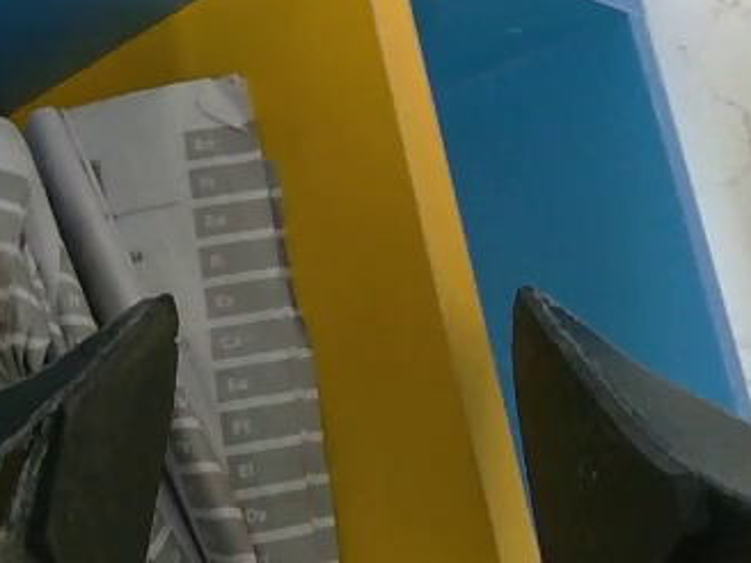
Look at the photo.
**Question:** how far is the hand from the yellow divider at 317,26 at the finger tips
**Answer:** Around 53 mm

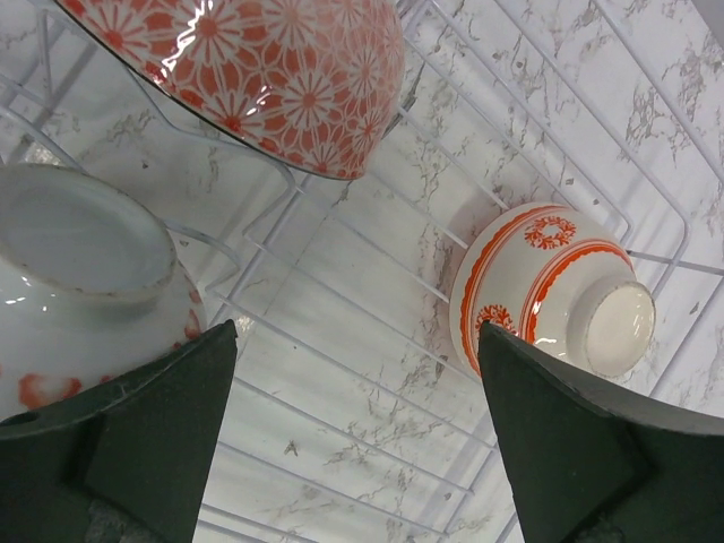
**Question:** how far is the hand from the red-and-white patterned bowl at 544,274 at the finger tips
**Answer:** Around 111 mm

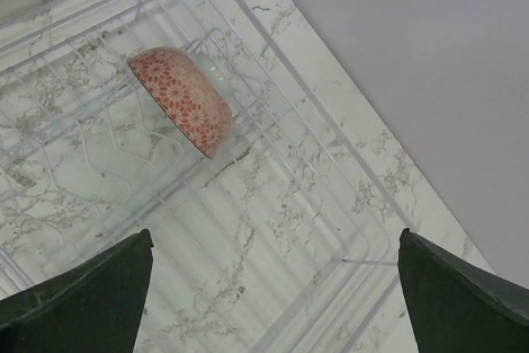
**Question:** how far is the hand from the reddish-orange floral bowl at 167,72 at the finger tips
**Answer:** Around 252 mm

